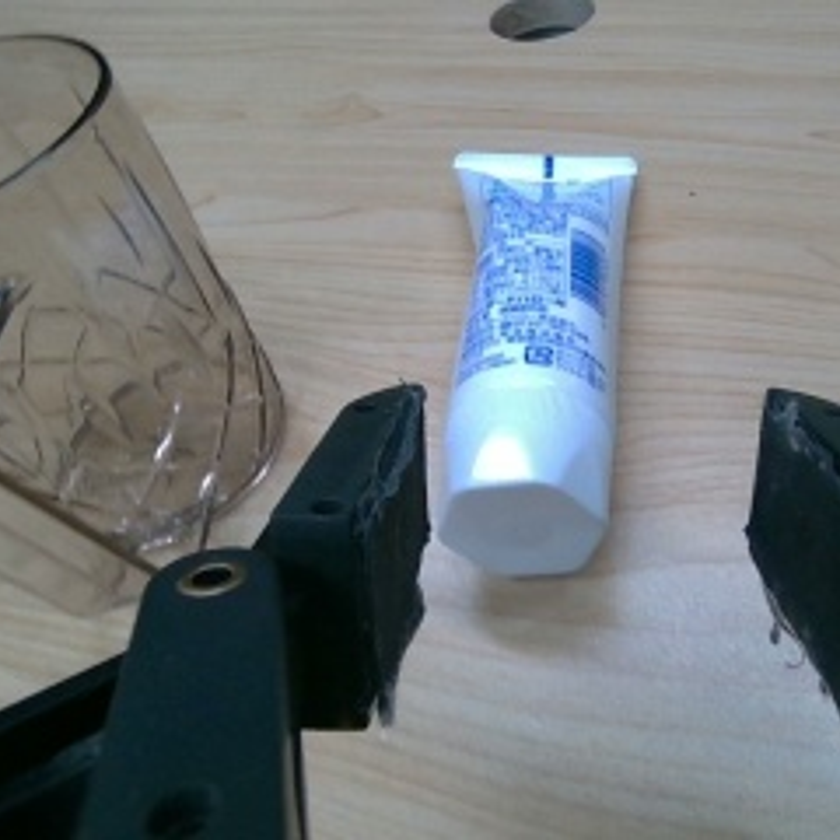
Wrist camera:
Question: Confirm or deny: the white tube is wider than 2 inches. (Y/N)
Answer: N

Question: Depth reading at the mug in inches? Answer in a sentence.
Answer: The distance from the camera to the mug is 6 inches.

